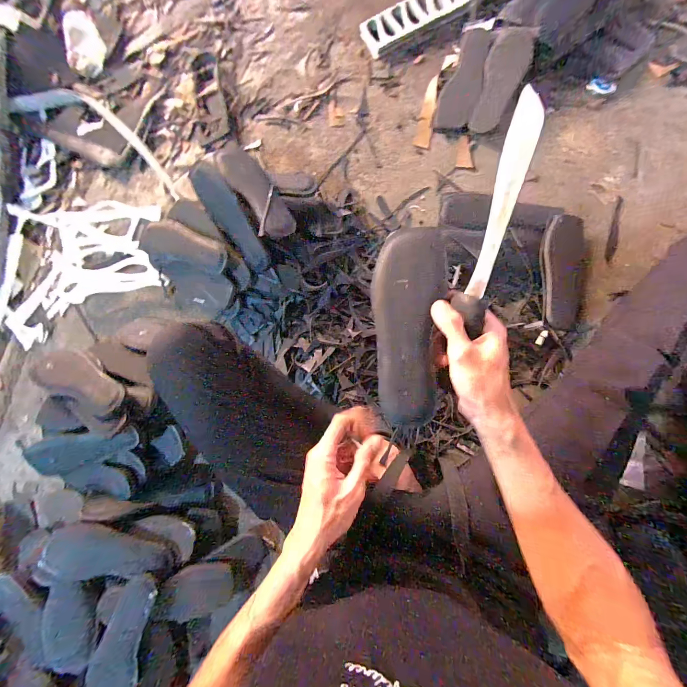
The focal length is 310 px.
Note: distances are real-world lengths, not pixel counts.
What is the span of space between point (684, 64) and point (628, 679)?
3.420 ft

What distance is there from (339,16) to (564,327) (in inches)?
37.00

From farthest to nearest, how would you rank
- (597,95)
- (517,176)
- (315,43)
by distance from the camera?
(315,43), (597,95), (517,176)

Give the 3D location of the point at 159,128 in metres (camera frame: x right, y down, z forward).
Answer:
(-0.489, -0.570, 0.812)

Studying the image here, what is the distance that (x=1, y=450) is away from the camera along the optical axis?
69.8cm

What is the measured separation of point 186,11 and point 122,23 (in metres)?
0.193

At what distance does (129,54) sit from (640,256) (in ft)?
4.526

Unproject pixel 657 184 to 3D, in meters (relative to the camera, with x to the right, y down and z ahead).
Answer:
(0.625, -0.316, 0.610)

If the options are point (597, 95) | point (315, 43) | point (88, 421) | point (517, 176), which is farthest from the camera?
point (315, 43)

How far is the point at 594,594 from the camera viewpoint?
0.281m

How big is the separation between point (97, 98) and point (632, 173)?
1.315 m

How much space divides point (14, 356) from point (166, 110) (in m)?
0.756

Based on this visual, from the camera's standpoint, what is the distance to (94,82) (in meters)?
0.854

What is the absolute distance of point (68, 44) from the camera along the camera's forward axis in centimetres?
86.1

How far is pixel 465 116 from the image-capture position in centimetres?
70.7

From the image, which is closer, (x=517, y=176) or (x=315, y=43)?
(x=517, y=176)

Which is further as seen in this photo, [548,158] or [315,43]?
[315,43]

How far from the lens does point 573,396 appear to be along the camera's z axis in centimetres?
58.7

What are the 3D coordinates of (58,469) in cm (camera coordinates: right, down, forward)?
(-61.7, 27.3, 66.2)

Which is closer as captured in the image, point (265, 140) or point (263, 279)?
point (263, 279)

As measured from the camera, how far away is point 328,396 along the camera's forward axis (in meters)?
0.646

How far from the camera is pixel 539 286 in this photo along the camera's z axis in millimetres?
622

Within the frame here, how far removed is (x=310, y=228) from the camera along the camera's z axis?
67.2cm
